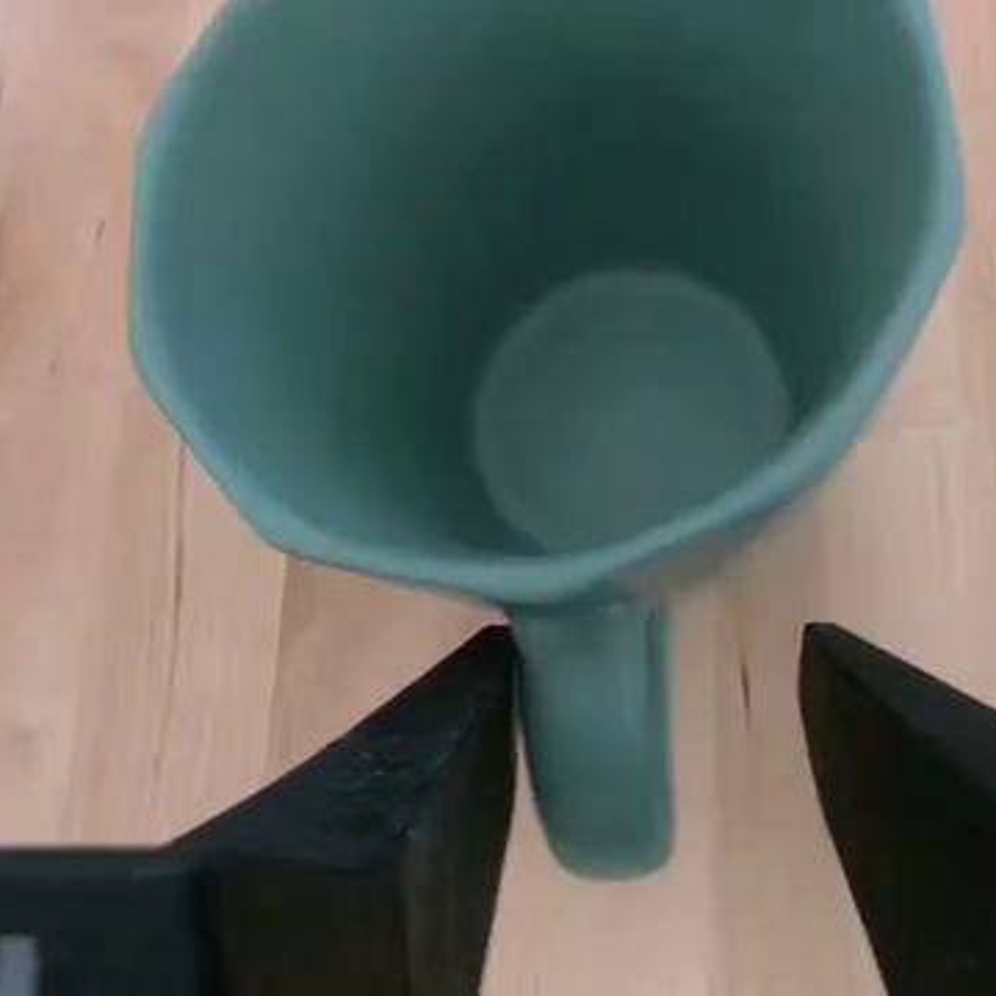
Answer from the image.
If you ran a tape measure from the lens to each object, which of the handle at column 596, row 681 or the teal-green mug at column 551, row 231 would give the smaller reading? the handle
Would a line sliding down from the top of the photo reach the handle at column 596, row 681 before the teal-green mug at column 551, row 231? no
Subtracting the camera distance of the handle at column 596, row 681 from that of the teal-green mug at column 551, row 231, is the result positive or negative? positive
